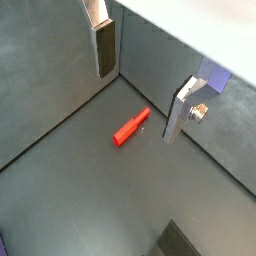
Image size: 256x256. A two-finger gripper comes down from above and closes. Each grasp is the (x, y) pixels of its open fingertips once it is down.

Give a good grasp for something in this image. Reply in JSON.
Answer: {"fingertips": [[126, 120], [138, 136]]}

